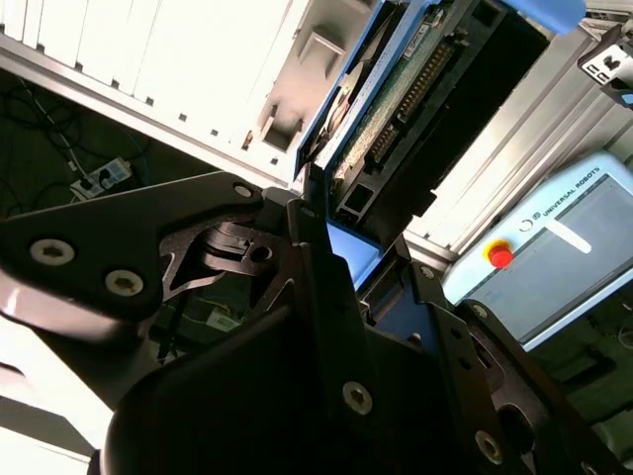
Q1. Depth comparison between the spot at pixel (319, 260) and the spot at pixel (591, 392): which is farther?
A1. The spot at pixel (591, 392).

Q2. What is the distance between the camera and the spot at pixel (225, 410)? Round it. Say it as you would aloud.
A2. Six centimetres.

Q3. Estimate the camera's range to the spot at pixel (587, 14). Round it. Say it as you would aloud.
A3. Thirty-seven centimetres.

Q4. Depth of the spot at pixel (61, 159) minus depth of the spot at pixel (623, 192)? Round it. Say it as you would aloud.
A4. Eighty-seven centimetres.

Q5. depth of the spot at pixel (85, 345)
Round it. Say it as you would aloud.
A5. Seven centimetres.

